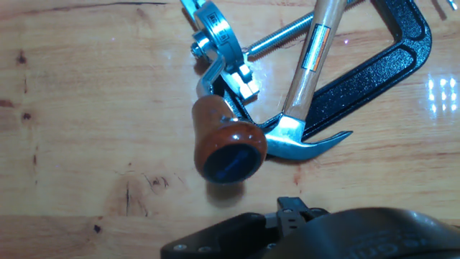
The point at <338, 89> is 15 millimeters above the table.
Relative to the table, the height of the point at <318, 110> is 18 millimeters.
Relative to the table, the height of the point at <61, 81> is 0 millimeters.
